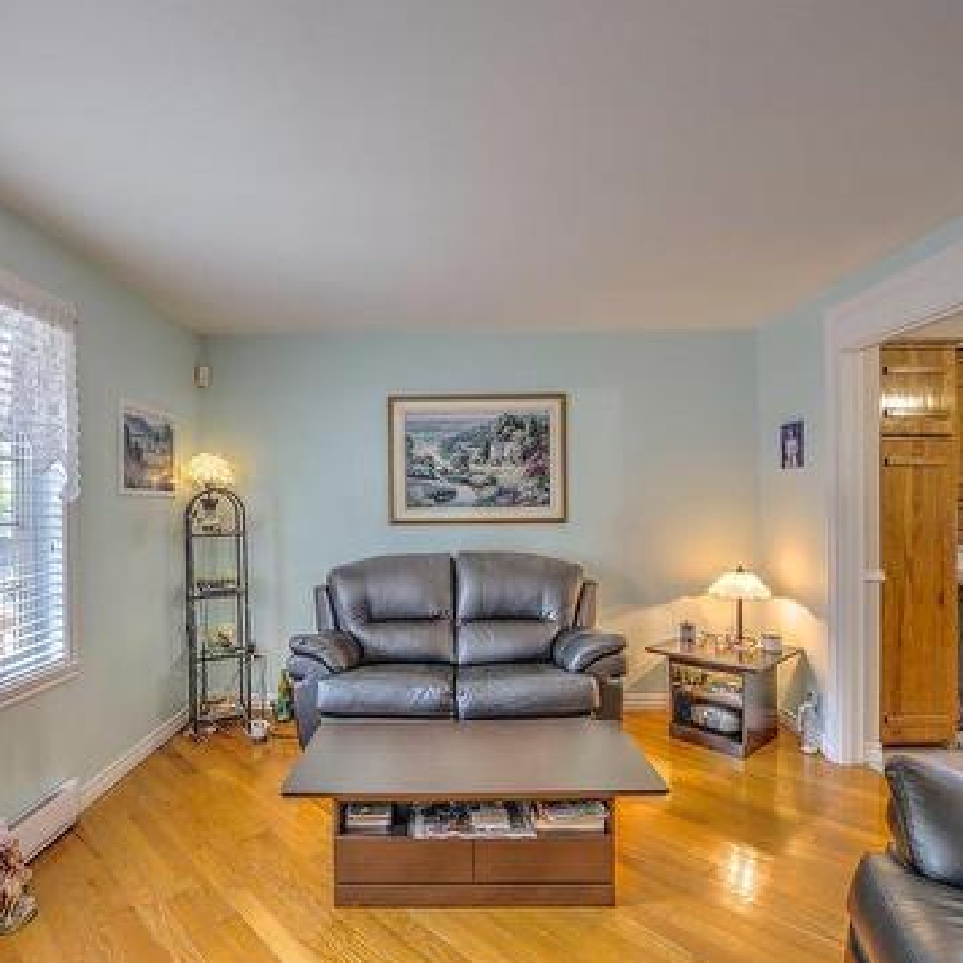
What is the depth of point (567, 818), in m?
1.959
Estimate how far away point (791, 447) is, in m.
3.416
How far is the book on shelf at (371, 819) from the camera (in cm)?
198.5
